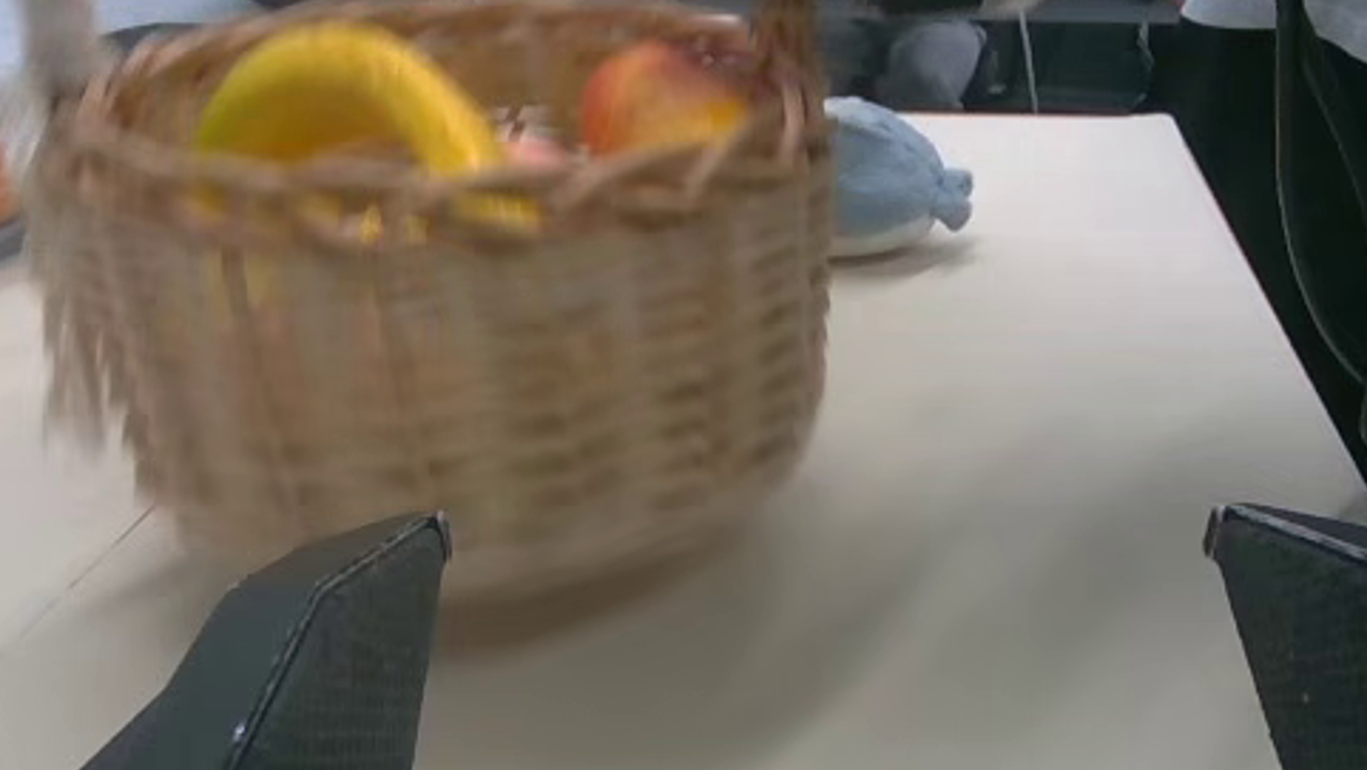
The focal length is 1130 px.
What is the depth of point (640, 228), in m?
0.23
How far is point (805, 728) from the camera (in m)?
0.28
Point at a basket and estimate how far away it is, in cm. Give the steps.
Location: (592, 387)
Opposite edges: (32, 141), (822, 344)
Span in the image = sqrt((822 - 32)^2 + (344 - 141)^2) = 816 px
Actual span ≈ 18.0 cm
Distance = focal length * actual span / span in the image = 1130 * 18.0 / 816 = 24.9 cm
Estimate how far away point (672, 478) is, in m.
0.26
